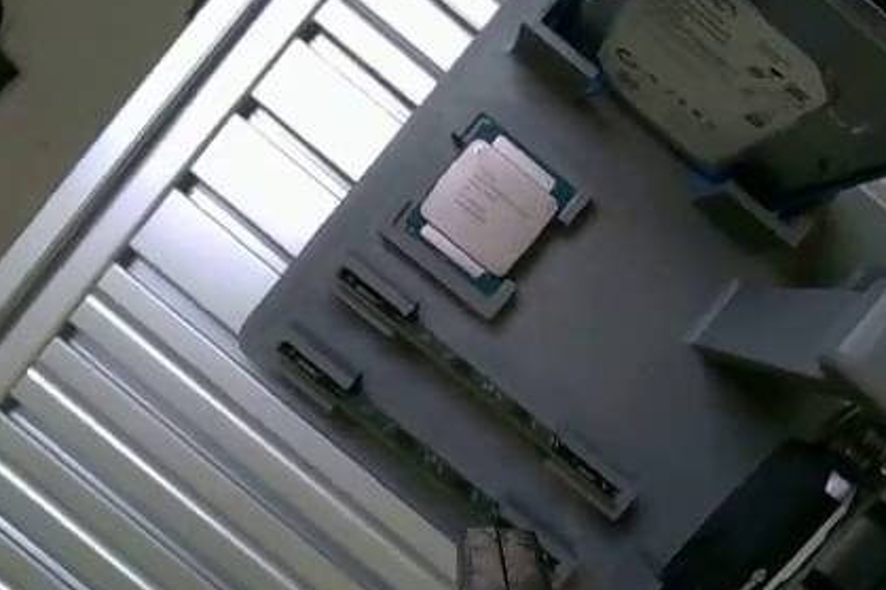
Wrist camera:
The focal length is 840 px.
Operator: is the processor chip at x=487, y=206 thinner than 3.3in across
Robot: yep
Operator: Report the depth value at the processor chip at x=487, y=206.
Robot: 0.32m
